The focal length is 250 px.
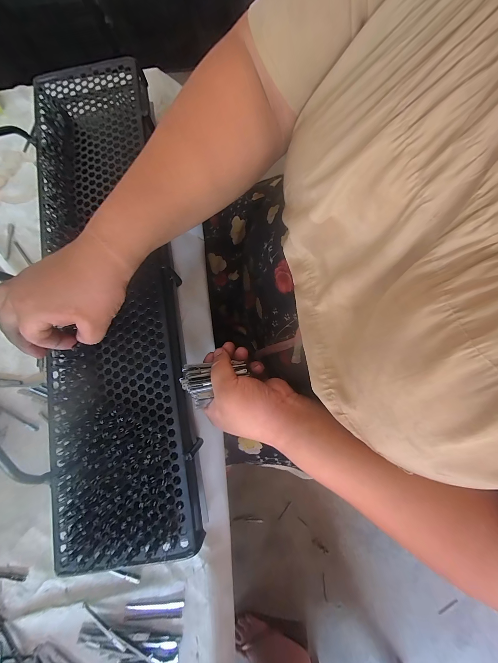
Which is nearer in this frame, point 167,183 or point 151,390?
point 167,183

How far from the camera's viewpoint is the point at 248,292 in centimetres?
37.1

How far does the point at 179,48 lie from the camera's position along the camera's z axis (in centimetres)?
101.9

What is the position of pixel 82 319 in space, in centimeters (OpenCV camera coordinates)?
(-14.9, -1.1, 22.3)

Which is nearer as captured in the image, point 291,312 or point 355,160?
point 355,160

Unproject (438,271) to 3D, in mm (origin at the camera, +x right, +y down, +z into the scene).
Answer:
(118, -37, 156)

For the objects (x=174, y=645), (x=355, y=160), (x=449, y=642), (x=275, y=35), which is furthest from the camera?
(x=449, y=642)

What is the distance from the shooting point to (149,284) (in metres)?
0.290

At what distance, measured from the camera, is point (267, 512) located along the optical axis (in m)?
0.764

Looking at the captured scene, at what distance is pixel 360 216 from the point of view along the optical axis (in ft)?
0.607

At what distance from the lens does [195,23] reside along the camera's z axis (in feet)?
3.156

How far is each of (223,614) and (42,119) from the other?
662 mm

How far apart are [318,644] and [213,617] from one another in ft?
2.074

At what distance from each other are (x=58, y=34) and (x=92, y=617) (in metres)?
1.566

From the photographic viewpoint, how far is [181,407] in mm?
284

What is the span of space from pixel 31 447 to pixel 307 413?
1.170 feet

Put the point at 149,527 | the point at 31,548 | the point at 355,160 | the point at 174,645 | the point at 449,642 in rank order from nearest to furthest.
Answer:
the point at 355,160, the point at 149,527, the point at 174,645, the point at 31,548, the point at 449,642

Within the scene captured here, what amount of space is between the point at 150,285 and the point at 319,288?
0.190 meters

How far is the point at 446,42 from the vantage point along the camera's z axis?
122 millimetres

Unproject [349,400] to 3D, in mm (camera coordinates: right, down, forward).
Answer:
(82, 56, 203)

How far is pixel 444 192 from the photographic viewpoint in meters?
0.141

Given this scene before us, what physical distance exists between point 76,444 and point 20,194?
1.335ft

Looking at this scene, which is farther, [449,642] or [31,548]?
[449,642]
